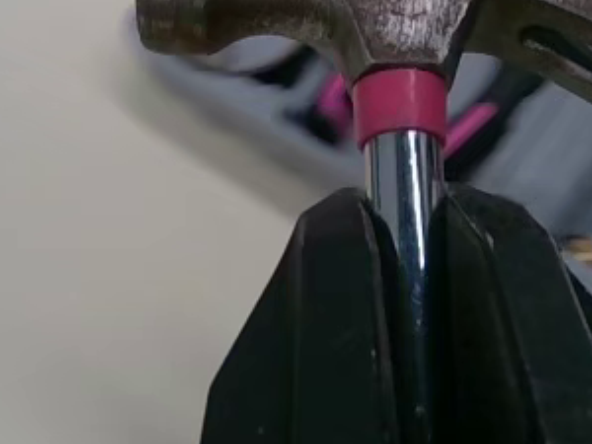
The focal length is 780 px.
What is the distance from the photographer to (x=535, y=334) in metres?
0.066

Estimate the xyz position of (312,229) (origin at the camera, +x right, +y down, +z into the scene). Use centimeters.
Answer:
(0.2, 0.1, 8.7)

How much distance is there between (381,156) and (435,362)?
2.7cm

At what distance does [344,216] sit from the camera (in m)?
0.090

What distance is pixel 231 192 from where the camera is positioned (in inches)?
8.65

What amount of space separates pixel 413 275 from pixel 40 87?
18.7 cm

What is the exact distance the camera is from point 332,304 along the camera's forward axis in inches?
2.77

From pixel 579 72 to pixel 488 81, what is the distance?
111 mm

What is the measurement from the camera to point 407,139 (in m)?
0.095

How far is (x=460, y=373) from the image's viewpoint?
78 mm

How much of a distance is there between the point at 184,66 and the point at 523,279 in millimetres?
160

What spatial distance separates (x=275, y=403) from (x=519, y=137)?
0.152 meters

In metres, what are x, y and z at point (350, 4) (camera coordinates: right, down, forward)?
(0.007, -0.028, 0.100)

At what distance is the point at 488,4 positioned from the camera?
0.102 metres

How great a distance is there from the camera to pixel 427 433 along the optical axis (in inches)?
3.10

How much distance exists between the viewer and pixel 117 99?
0.238 meters

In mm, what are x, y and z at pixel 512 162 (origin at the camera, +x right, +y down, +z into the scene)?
(56, -15, 196)
